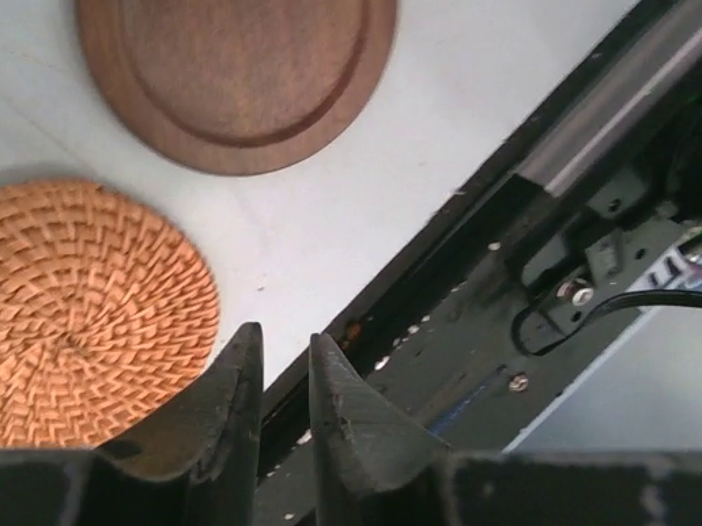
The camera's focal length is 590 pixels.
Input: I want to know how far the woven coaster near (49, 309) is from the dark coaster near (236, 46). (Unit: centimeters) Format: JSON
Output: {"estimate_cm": 9.4}
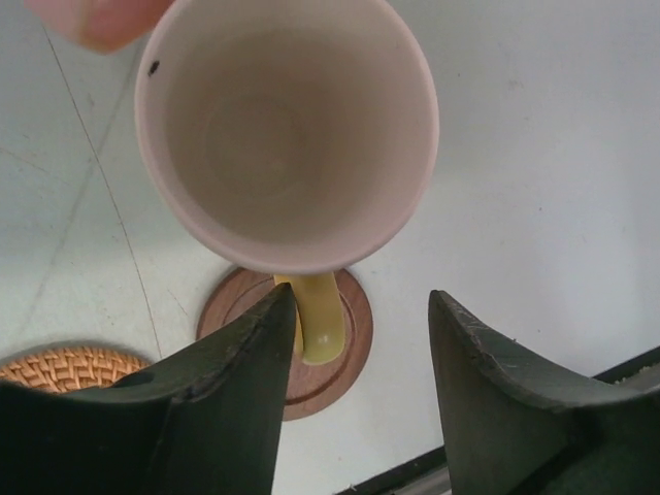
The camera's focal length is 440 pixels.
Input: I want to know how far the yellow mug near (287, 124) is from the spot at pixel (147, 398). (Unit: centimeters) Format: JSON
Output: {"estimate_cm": 15.8}
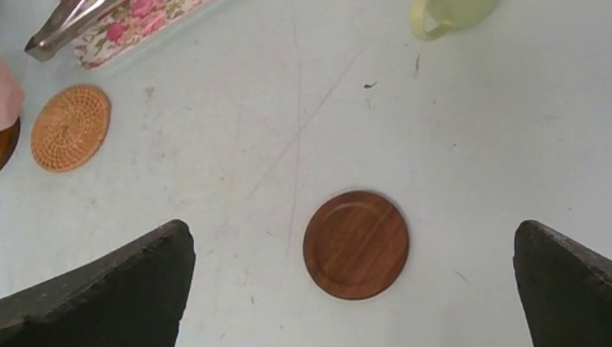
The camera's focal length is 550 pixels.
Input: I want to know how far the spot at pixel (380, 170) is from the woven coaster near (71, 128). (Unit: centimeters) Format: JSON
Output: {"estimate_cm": 34.7}
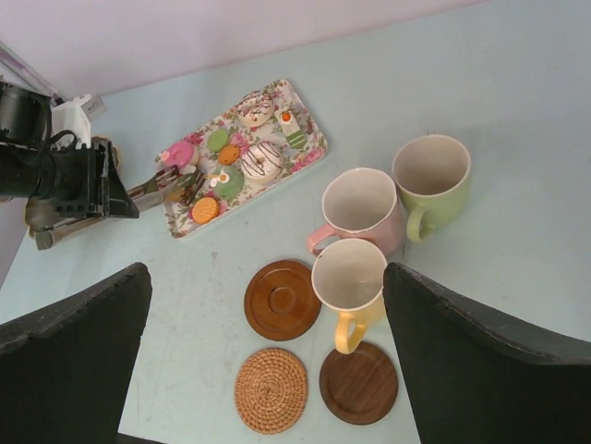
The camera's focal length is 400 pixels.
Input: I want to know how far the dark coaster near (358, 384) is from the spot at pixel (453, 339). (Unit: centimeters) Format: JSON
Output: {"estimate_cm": 39.8}
